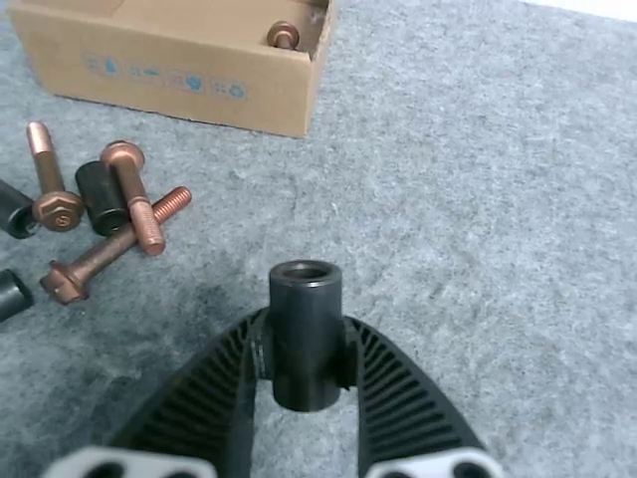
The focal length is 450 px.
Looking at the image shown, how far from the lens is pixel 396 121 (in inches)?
10.75

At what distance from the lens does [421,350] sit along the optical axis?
0.618 ft

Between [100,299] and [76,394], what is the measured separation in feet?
0.130

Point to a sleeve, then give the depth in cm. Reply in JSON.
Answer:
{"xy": [305, 300], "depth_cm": 11.4}

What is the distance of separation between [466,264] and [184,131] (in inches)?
6.57

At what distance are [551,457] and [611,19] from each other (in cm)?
37.0

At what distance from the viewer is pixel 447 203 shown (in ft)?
0.779

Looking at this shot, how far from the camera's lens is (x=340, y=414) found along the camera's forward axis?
17.0 centimetres

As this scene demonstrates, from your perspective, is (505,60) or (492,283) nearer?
(492,283)

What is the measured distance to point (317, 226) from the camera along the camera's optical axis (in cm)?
22.1

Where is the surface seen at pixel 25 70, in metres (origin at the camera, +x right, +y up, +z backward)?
(-0.184, 0.102, -0.270)

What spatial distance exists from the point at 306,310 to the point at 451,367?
0.314 feet

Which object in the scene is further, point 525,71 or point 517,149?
point 525,71

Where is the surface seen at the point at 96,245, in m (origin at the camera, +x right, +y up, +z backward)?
(-0.101, -0.003, -0.195)

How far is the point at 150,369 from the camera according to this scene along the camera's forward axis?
0.173m

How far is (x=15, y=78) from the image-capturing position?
26.4cm

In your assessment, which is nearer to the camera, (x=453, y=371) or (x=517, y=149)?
(x=453, y=371)

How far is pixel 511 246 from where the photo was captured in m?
0.225
